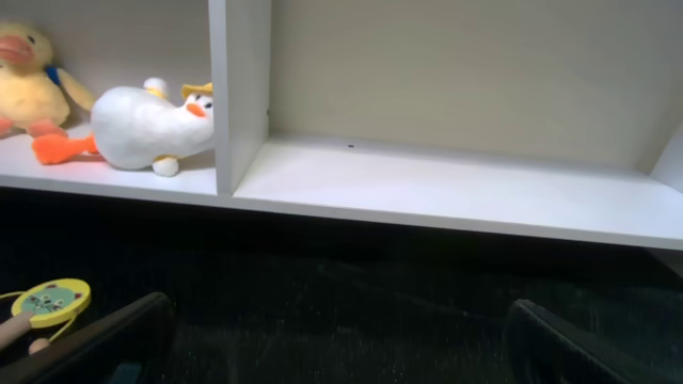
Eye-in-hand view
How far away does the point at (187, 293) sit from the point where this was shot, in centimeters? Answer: 32.8 cm.
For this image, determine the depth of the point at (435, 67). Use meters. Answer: 0.428 m.
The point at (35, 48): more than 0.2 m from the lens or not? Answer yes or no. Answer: Yes.
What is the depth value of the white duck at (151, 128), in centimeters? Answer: 29.7 cm.
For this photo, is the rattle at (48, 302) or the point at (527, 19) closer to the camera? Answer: The rattle at (48, 302).
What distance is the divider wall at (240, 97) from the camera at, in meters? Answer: 0.302 m.
